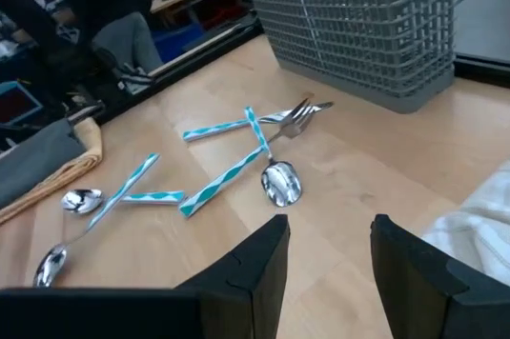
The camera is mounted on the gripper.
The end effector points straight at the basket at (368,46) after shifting 6.0 cm to the right and 6.8 cm up.
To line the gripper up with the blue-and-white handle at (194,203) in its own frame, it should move 12.6 cm to the left and 9.2 cm down.
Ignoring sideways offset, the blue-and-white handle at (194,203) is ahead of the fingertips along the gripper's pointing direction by 20.6 cm.
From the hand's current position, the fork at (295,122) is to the left.
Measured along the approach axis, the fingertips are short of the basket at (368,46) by 25.5 cm.
